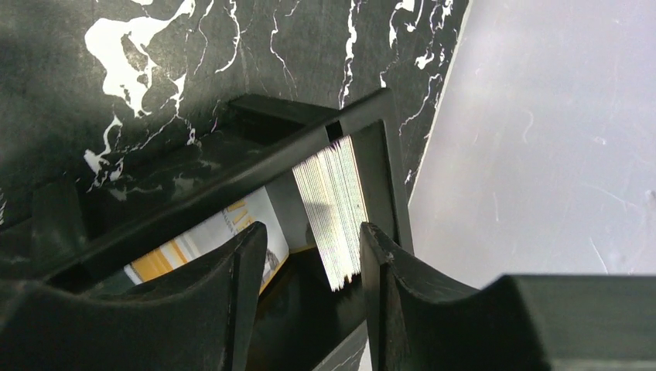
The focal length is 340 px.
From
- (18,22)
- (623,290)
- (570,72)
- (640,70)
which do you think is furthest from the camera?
(570,72)

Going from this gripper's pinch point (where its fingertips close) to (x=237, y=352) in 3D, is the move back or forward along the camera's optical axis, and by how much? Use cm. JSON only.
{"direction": "back", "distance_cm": 5.4}

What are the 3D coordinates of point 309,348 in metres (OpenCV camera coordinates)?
(-0.010, 0.082, 0.170)

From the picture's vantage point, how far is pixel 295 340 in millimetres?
174

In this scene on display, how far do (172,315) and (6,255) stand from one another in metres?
0.097

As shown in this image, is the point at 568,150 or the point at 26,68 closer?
the point at 26,68

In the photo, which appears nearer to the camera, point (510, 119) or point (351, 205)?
point (351, 205)

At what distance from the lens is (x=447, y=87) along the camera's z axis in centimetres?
31.5

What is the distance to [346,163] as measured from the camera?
0.163 meters

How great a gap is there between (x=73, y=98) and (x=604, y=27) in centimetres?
33.5

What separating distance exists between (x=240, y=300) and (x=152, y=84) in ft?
0.359

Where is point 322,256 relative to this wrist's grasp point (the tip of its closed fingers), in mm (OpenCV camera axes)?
(4, 18, 27)

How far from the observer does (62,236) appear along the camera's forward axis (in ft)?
0.329

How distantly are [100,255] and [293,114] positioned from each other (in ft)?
0.276

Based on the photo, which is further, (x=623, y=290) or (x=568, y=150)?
(x=568, y=150)

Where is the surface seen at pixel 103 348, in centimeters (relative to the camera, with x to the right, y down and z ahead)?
(-3.0, 2.2, 4.5)

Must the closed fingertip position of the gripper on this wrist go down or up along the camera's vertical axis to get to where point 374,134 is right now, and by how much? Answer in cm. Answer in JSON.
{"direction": "up", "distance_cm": 4.1}

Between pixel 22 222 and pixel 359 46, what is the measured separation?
0.197 m

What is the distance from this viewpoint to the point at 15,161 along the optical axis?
5.07 inches

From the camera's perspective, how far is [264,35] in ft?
0.579

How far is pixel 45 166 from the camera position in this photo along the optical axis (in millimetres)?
135

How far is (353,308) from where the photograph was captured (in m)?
0.184

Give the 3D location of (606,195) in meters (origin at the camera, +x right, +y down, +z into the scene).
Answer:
(0.198, 0.004, 0.236)

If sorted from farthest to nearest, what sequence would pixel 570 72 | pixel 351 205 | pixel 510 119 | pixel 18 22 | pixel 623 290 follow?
1. pixel 510 119
2. pixel 570 72
3. pixel 351 205
4. pixel 18 22
5. pixel 623 290

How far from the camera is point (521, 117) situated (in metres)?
0.282

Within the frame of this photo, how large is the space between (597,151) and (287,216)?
0.752 feet

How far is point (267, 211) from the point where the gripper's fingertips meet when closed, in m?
0.051
